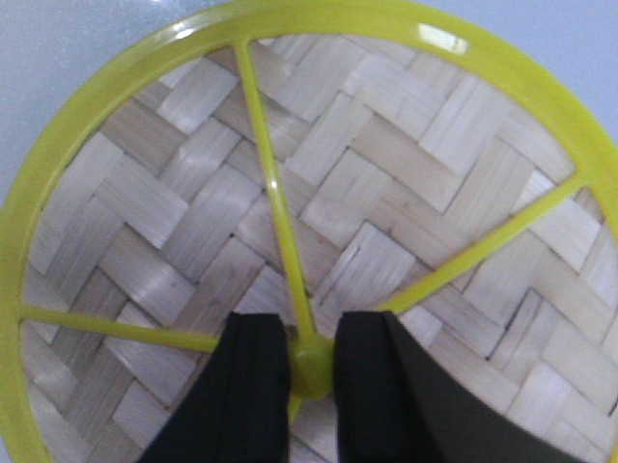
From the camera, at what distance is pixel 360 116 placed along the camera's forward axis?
14.0cm

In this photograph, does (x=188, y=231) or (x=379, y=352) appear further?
(x=188, y=231)

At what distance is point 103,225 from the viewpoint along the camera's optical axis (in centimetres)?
14.4

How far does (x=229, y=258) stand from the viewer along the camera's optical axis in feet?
0.441

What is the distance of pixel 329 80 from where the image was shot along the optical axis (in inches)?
5.61

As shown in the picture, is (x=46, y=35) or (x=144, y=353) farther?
(x=46, y=35)

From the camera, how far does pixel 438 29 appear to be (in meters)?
0.146

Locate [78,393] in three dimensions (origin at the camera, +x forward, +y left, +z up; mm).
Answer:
(145, 69, -52)

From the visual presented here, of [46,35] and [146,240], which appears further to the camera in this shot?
[46,35]

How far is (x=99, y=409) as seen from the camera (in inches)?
5.61

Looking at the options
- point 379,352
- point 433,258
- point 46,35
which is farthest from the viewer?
point 46,35

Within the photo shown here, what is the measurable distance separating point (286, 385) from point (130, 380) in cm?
6.5

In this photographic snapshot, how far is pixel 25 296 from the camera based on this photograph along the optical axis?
0.151 m

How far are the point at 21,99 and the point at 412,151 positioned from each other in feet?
0.458

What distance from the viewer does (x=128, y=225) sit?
5.57 inches

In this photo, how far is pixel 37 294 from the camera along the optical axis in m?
0.149

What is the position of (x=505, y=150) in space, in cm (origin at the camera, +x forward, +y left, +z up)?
(14.1, -5.9, 2.0)

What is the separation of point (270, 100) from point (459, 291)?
0.254 ft

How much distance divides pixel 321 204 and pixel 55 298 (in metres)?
0.087

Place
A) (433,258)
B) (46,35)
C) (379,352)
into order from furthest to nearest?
(46,35) > (433,258) > (379,352)

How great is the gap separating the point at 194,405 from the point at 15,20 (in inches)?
6.43

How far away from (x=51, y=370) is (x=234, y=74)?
0.107 meters

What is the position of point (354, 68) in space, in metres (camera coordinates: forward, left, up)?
(0.143, -0.015, 0.046)
